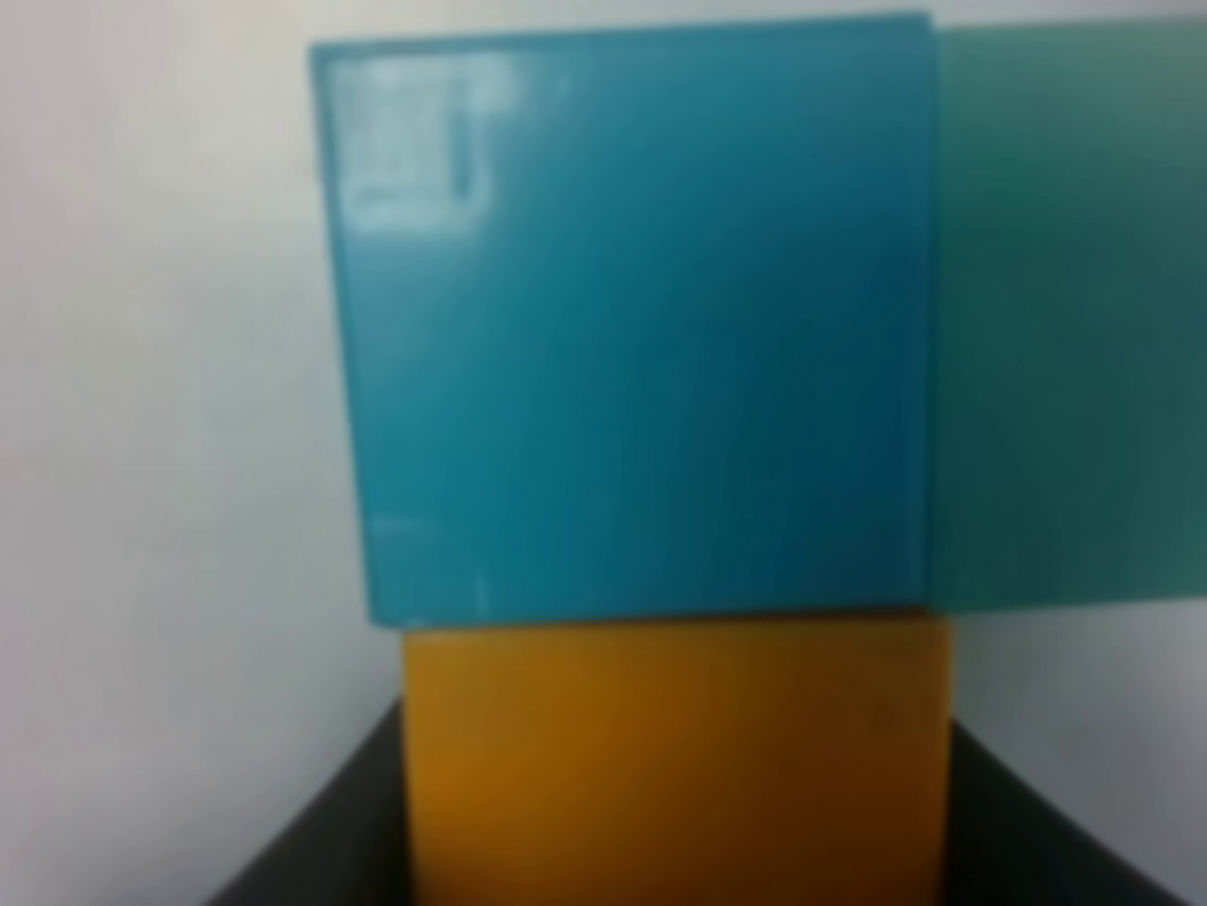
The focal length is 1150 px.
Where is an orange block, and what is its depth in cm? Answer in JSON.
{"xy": [676, 757], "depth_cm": 9.0}
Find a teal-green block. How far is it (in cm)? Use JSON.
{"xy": [1068, 321], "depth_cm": 8.7}
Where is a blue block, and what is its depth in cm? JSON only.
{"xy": [632, 342], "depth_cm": 8.2}
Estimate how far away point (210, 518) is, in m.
0.122
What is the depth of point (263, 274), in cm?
11.7
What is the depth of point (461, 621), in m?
0.087
